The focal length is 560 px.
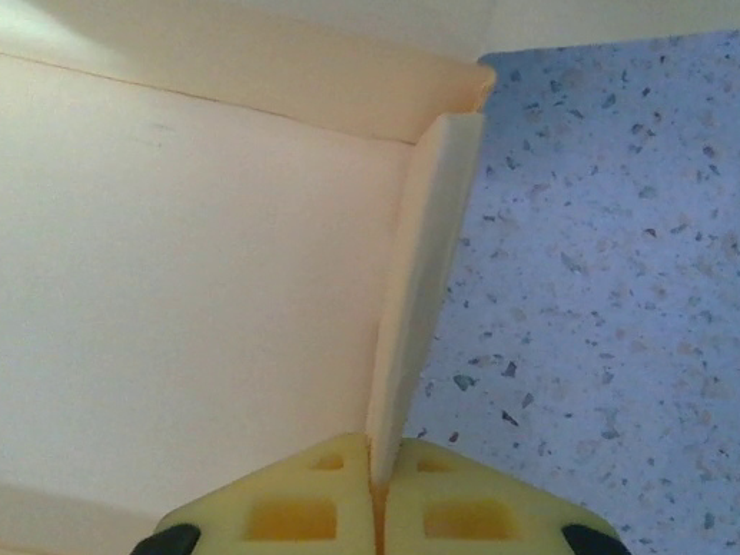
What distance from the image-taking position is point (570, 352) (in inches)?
4.58

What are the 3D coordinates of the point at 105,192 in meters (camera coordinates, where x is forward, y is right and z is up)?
(0.108, -0.052, 0.017)

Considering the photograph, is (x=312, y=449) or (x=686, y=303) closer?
(x=312, y=449)

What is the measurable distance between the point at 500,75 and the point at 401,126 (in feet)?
0.092

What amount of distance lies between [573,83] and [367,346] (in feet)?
0.227

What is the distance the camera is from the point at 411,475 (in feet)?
0.252

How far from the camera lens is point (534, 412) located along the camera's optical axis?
4.61 inches

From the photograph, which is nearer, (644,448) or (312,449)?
(312,449)

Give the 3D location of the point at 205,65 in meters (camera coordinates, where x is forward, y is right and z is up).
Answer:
(0.101, -0.030, 0.039)

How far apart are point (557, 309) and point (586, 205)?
0.074 feet

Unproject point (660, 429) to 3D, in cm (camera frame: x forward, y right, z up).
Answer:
(11.6, 6.0, -3.1)

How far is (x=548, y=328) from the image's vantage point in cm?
11.6

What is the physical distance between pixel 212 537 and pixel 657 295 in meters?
0.096

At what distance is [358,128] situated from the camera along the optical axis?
10.7 centimetres

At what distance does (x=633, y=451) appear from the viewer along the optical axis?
116 mm

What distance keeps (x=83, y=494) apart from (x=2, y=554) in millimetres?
21

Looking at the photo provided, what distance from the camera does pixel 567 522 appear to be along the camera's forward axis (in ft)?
0.212

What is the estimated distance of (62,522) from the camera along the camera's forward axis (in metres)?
0.114

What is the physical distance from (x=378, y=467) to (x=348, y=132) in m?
0.062

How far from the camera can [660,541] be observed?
0.116m
